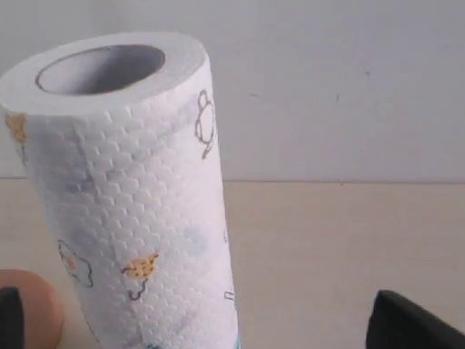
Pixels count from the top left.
[request] In order to align with the roll, should the arm translate left or right?
[reply] left
[request] how far in front of the tool tip is the roll, along the approach
[centimeters] Number only.
[reply] 4.6
[request] If I want the jaws centered on the roll vertically in the wrist view, how far up or down do I go? [centimeters]
[reply] 4.7 up
